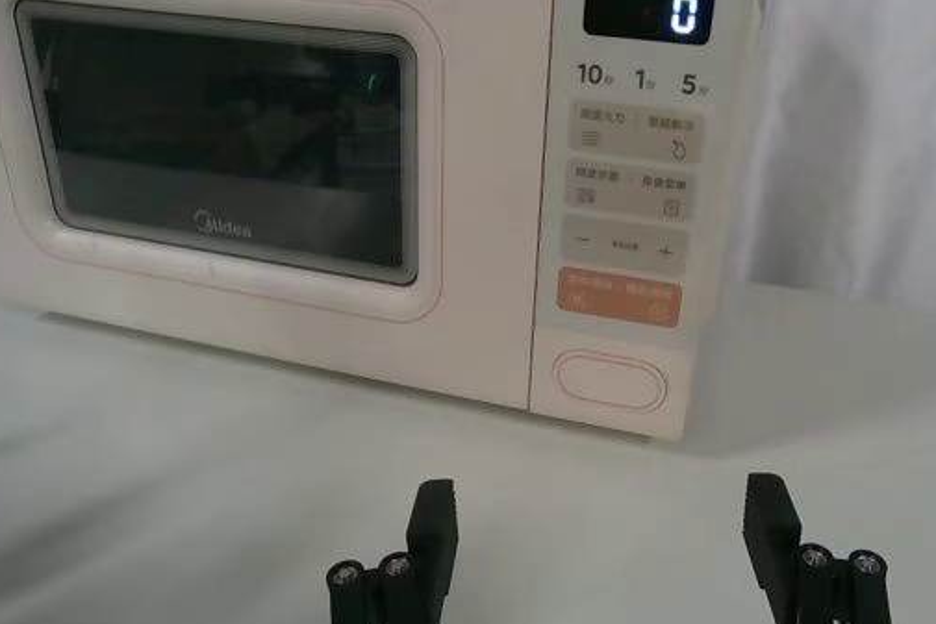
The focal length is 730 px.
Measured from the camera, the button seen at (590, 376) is 36.7 cm away.
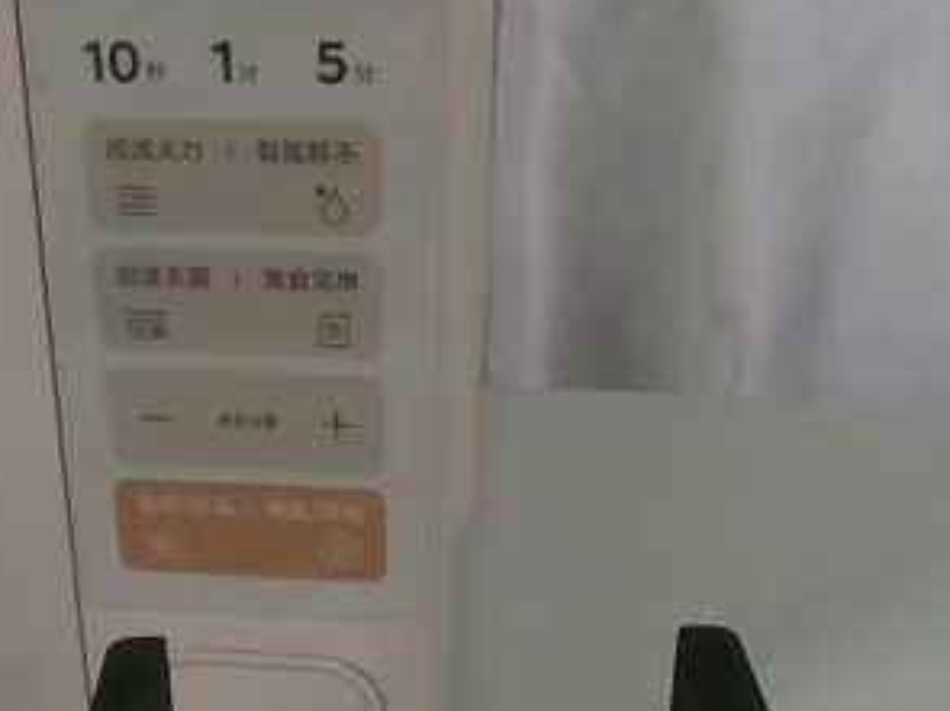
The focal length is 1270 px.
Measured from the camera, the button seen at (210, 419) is 26.6 cm away.
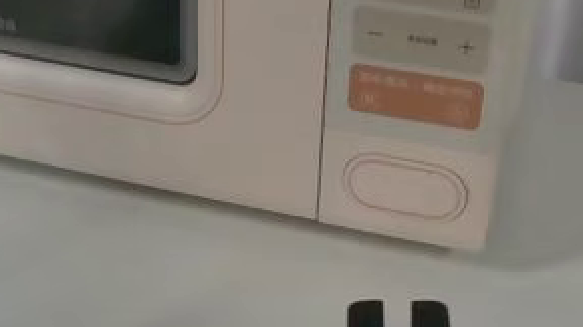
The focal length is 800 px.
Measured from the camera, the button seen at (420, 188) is 36.3 cm away.
